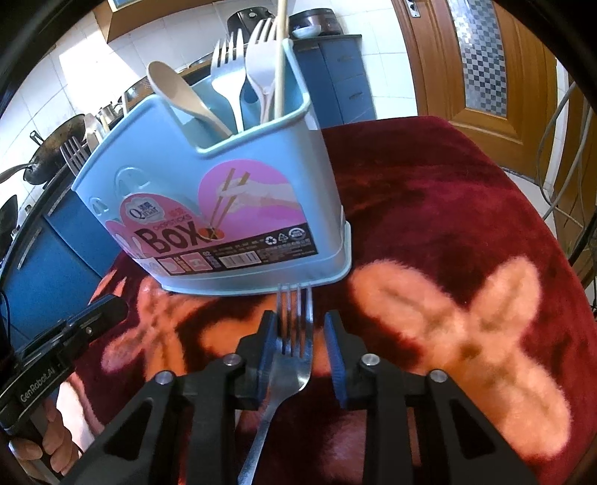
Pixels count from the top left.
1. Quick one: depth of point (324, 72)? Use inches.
About 31.9 in.
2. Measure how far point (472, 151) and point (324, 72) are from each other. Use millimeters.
About 975 mm.
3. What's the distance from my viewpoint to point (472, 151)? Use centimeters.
About 19.4 cm.
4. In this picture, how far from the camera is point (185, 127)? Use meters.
About 0.077 m.
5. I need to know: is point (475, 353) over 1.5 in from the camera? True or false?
True.
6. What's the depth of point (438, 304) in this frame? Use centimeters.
About 11.3 cm.
